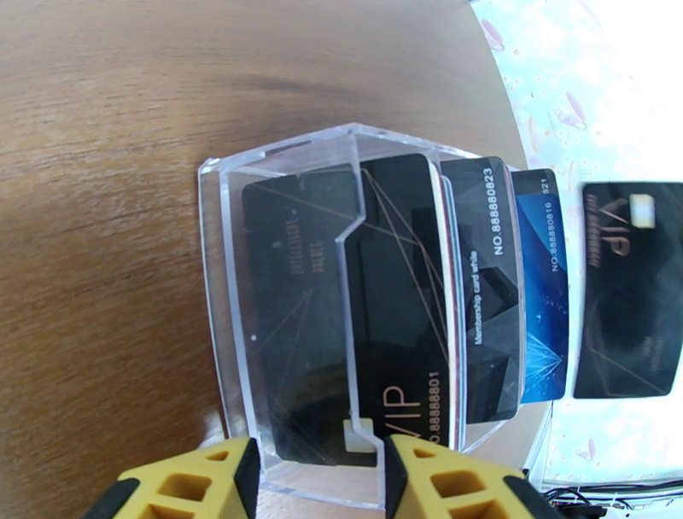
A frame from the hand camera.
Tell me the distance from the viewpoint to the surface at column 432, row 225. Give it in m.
Roughly 0.076 meters.

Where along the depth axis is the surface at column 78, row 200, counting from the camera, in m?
It's 0.074 meters away.

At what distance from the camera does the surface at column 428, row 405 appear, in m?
0.079 meters, roughly.

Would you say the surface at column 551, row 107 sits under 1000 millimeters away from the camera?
yes

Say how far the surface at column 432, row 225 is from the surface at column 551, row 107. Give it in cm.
It comes to 54.1 centimeters.

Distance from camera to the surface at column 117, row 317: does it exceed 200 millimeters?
no

